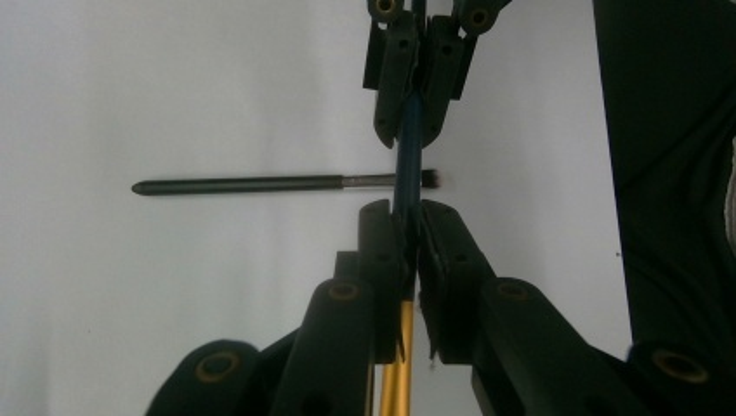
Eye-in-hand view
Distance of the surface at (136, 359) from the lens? 17.5 cm
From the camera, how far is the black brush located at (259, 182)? 18.6 cm
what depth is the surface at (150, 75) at 19.2 cm
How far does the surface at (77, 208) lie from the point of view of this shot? 18.1 cm
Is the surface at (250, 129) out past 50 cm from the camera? no
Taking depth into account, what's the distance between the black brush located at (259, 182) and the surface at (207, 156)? 3.1 cm
